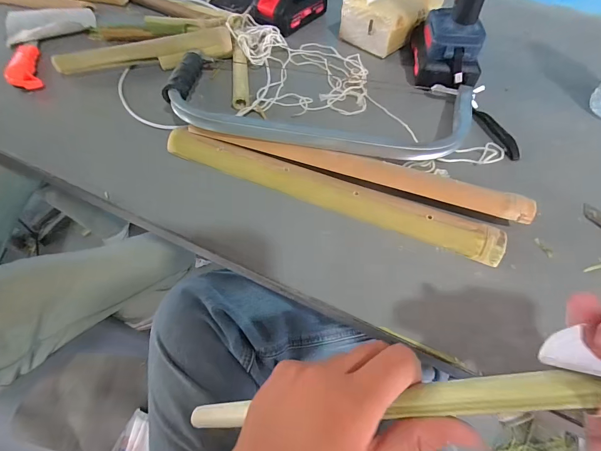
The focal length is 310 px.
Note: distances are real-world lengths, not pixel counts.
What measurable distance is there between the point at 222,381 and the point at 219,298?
3.65 inches

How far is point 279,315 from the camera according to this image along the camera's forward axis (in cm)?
39.7

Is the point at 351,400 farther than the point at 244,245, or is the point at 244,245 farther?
the point at 244,245

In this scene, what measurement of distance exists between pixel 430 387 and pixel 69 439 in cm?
113.4

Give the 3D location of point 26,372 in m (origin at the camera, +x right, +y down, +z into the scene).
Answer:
(-0.497, 0.267, 0.570)

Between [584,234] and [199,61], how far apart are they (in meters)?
0.48

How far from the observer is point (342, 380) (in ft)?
0.57

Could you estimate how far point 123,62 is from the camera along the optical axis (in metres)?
0.42

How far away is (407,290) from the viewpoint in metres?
0.26

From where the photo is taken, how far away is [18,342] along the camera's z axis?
0.52 meters

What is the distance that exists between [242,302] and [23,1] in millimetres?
618

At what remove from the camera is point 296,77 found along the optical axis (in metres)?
0.42

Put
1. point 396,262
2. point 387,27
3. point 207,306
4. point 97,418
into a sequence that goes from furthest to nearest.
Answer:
point 97,418, point 387,27, point 207,306, point 396,262

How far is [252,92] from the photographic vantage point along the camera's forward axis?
404 millimetres

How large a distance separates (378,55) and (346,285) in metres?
0.35

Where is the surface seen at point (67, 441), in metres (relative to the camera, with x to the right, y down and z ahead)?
(-0.657, 0.609, 0.887)

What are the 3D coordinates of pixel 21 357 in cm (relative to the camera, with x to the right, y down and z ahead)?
(-47.2, 22.3, 53.3)

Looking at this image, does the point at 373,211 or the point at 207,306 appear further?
the point at 207,306

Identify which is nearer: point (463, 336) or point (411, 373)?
point (411, 373)

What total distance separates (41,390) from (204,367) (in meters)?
0.89

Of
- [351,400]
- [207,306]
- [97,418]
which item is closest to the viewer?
[351,400]

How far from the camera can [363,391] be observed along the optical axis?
16.8 cm

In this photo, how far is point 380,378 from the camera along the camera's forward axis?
172 mm
